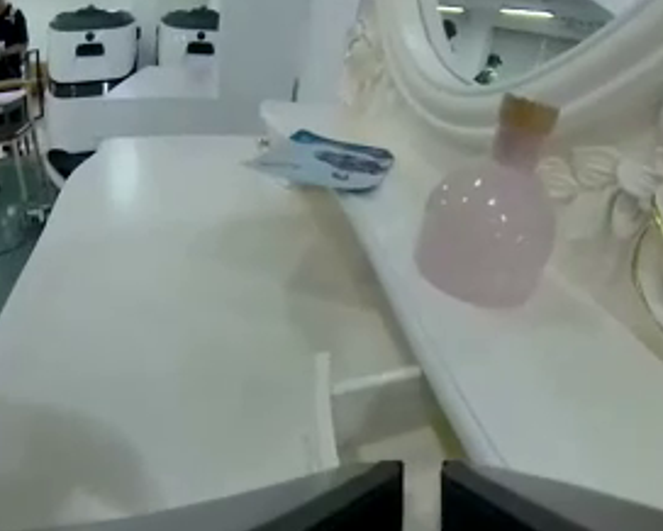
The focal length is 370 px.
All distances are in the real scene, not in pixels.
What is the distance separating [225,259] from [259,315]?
0.299ft

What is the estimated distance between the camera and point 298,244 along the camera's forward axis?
40.3 centimetres

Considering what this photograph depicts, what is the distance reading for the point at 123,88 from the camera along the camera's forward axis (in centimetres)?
124.0

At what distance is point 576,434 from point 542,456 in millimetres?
22

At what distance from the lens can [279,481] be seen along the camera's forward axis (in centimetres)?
19.0

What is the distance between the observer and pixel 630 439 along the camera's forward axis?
0.372 feet

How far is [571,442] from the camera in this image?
11.6 centimetres

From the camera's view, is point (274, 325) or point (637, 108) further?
point (274, 325)

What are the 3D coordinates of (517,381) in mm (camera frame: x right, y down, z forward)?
(80, 52, 143)

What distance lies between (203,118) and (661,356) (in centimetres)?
130.0

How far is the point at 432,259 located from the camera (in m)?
0.201

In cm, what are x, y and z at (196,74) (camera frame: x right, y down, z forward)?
(-62.9, -84.4, 157.8)

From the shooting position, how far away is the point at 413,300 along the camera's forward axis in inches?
7.46

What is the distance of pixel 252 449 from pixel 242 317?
118 mm

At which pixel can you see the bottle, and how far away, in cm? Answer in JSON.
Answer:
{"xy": [486, 232], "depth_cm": 17.3}

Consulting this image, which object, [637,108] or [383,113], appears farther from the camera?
[383,113]

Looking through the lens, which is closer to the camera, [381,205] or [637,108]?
[637,108]

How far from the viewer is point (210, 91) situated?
1224 millimetres
